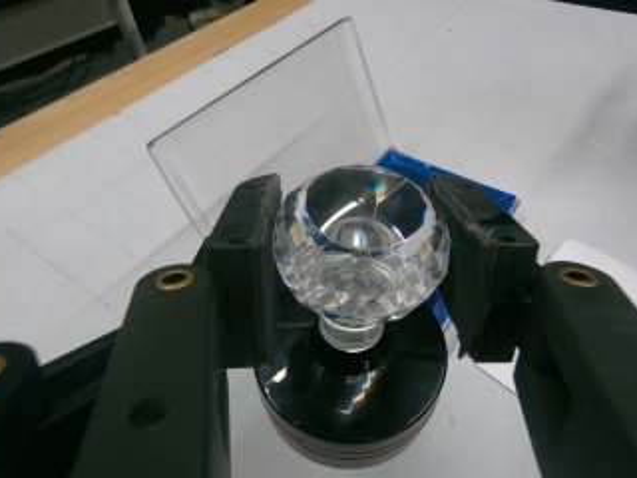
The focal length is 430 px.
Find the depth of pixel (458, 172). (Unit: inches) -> 11.1
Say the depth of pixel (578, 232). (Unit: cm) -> 24.4
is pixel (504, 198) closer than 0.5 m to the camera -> Yes.
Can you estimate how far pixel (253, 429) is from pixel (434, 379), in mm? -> 99
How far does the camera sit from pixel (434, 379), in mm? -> 113
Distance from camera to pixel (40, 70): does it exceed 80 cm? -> Yes.
